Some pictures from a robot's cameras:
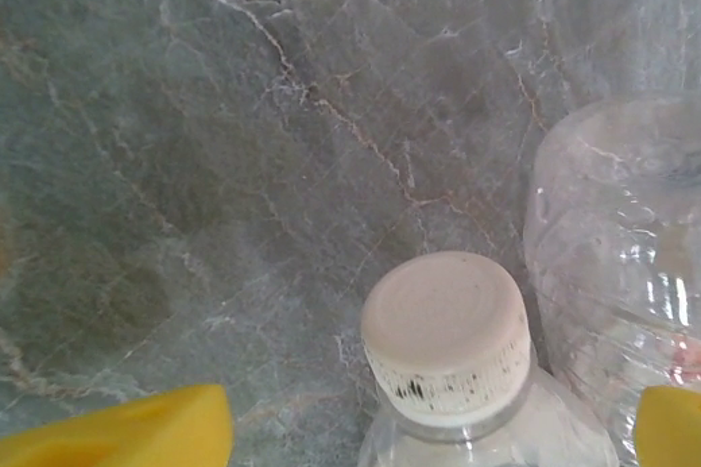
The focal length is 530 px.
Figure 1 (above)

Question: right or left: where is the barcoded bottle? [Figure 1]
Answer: right

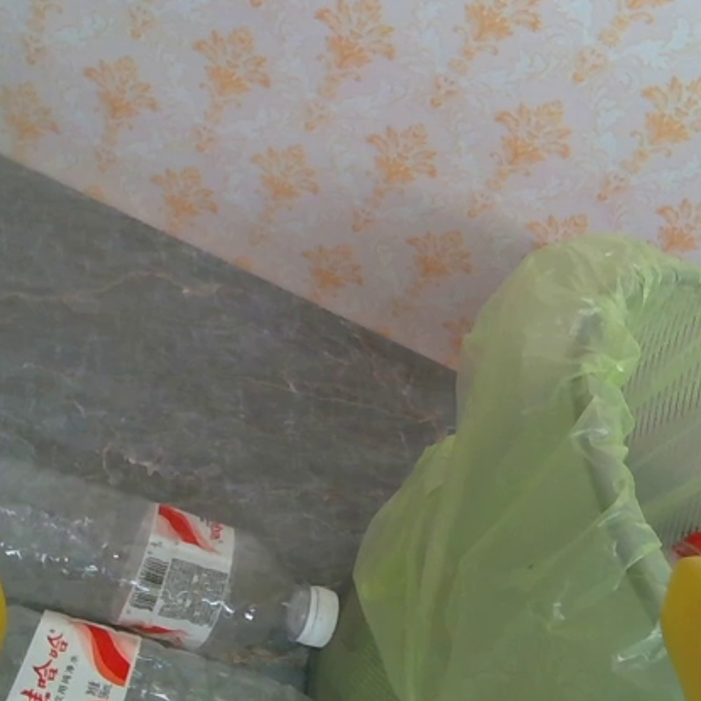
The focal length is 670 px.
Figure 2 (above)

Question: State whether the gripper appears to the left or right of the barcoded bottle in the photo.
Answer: right

